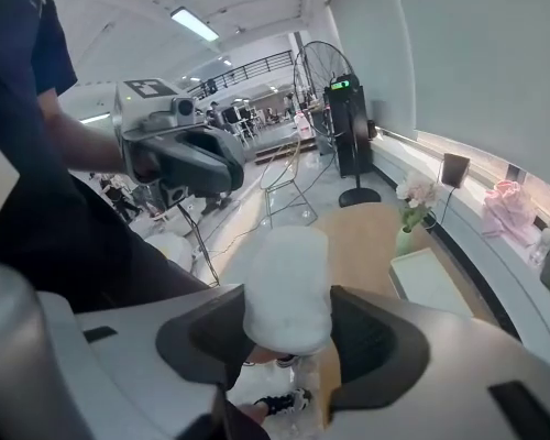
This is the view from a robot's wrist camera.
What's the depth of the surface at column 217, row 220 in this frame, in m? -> 2.21 meters
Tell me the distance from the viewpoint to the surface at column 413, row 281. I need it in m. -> 0.37 meters
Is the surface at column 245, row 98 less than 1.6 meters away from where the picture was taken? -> no
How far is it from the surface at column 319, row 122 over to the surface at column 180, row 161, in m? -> 3.11 meters
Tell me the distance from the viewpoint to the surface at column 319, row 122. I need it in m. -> 2.60 meters
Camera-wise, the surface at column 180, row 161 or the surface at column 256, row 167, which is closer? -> the surface at column 180, row 161
